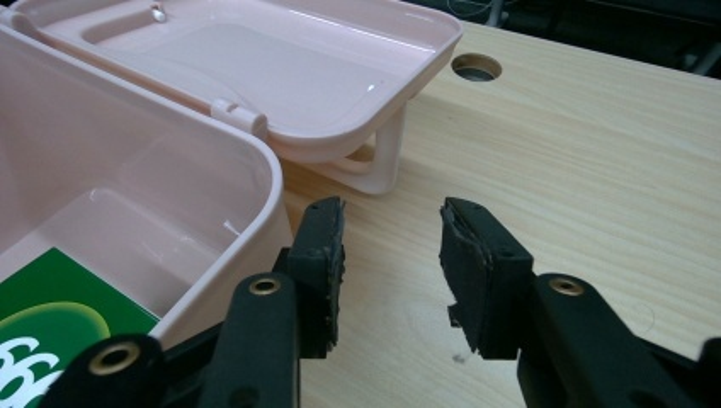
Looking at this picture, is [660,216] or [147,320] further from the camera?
[660,216]

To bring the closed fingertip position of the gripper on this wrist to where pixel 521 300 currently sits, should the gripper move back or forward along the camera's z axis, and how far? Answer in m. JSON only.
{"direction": "back", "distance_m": 0.039}

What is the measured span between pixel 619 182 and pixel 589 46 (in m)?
1.550

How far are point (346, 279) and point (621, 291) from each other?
16.8 cm

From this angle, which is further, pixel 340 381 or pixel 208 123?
pixel 340 381

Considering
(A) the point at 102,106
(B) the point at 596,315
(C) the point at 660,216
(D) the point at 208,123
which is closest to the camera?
(B) the point at 596,315

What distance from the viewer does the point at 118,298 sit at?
141 mm

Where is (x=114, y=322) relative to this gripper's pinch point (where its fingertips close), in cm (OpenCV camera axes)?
(-9.9, 3.7, 2.2)

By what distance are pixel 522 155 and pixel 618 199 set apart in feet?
0.238

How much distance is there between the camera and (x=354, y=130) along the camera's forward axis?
0.142 meters

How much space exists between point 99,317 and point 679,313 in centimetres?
29.4

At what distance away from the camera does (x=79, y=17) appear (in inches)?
8.60

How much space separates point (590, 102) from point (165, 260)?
368mm

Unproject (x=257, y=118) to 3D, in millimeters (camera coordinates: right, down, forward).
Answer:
(-36, -30, 129)

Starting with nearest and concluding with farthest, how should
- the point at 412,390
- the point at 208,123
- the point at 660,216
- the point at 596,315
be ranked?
1. the point at 596,315
2. the point at 208,123
3. the point at 412,390
4. the point at 660,216

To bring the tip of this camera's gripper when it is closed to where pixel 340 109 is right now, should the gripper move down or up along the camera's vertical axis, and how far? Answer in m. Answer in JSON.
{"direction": "up", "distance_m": 0.055}

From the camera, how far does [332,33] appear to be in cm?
25.1

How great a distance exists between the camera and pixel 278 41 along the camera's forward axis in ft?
0.793

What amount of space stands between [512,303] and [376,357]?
145 millimetres

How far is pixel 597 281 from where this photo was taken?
8.92 inches

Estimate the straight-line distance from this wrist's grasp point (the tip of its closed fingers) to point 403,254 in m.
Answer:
0.133

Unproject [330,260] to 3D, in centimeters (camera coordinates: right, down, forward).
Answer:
(-0.6, 1.2, 7.7)

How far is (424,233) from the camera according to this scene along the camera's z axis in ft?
0.822

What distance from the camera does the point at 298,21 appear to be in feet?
0.859

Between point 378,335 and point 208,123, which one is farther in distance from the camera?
point 378,335

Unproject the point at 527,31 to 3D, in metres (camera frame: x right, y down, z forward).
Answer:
(0.703, -0.719, 1.535)

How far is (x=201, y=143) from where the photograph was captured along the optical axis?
14.3cm
